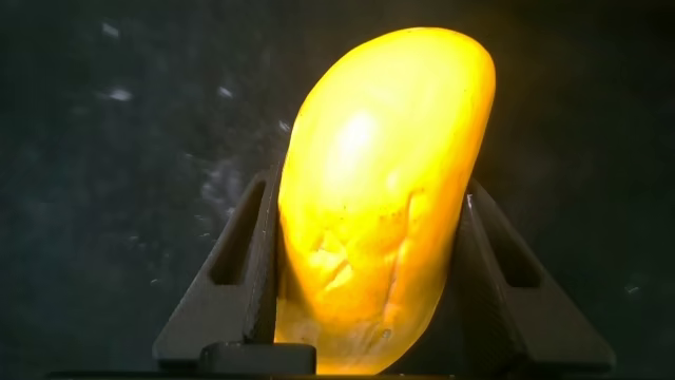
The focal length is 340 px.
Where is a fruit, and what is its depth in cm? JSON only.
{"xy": [392, 119], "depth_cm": 9.5}
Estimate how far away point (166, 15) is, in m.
0.18
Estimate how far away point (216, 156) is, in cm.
19.6
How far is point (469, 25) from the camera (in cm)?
16.6
